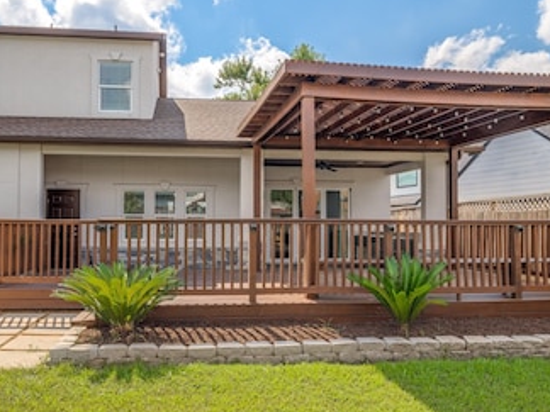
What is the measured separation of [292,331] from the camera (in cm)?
518

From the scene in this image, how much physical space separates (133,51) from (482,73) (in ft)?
26.7

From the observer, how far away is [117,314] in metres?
4.46

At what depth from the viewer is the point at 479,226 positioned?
254 inches

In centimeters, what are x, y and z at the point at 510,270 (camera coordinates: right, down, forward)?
(308, 88, 646)

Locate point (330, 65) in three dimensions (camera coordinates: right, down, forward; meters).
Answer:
(0.66, -1.84, 6.02)

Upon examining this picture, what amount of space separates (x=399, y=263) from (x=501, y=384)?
69.3 inches

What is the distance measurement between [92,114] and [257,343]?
837cm

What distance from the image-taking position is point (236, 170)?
11169 millimetres

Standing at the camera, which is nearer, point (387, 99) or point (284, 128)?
point (387, 99)

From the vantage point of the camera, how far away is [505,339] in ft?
16.7

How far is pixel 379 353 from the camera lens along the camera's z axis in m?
4.74

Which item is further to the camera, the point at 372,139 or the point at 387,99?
the point at 372,139

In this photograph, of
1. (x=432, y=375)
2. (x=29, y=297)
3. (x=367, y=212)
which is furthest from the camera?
(x=367, y=212)

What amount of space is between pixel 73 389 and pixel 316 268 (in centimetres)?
334

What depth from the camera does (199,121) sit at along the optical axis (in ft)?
36.2

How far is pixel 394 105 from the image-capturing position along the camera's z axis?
7.31m

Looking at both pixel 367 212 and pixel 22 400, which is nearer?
pixel 22 400

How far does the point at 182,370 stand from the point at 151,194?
23.6 feet

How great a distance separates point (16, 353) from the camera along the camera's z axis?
4235 mm

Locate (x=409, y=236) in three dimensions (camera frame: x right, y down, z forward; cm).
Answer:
(173, 41, 621)

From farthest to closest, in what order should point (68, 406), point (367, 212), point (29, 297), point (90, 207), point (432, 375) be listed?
point (367, 212), point (90, 207), point (29, 297), point (432, 375), point (68, 406)

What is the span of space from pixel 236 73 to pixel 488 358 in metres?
27.6
